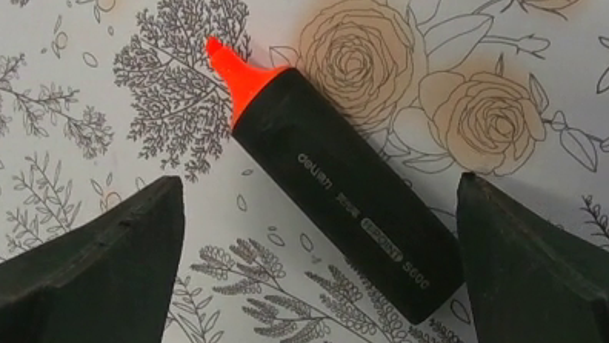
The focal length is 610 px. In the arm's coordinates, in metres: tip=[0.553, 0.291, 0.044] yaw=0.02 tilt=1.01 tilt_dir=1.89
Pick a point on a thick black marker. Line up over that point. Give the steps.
Thick black marker: pixel (289, 128)
Where the gripper would land: (339, 186)
Offset right in the picture: about -0.014 m
Offset up in the picture: about 0.015 m
Picture right, in the arm's axes = (cos(yaw), sin(yaw)) = (cos(0.02), sin(0.02)) = (1.000, 0.020)
Picture up, in the arm's axes = (-sin(yaw), cos(yaw)) = (-0.020, 1.000)
Move = offset right * picture right + offset up * picture up = -0.014 * (1.000, 0.020) + 0.015 * (-0.020, 1.000) = (-0.014, 0.015) m
Goal = tip + move = (0.553, 0.291) + (-0.014, 0.015) = (0.539, 0.306) m
Length of the move = sqrt((-0.014)^2 + 0.015^2) = 0.021 m
Lined up before moving (within 0.02 m)? 0.021 >= 0.02, so no
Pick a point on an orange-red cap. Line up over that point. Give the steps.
Orange-red cap: pixel (245, 80)
Where the gripper would land: (339, 186)
Offset right in the picture: about -0.029 m
Offset up in the picture: about 0.029 m
Picture right, in the arm's axes = (cos(yaw), sin(yaw)) = (cos(0.02), sin(0.02)) = (1.000, 0.020)
Picture up, in the arm's axes = (-sin(yaw), cos(yaw)) = (-0.020, 1.000)
Move = offset right * picture right + offset up * picture up = -0.029 * (1.000, 0.020) + 0.029 * (-0.020, 1.000) = (-0.030, 0.028) m
Goal = tip + move = (0.553, 0.291) + (-0.030, 0.028) = (0.523, 0.319) m
Length of the move = sqrt((-0.030)^2 + 0.028^2) = 0.041 m
Lined up before moving (within 0.02 m)? 0.041 >= 0.02, so no
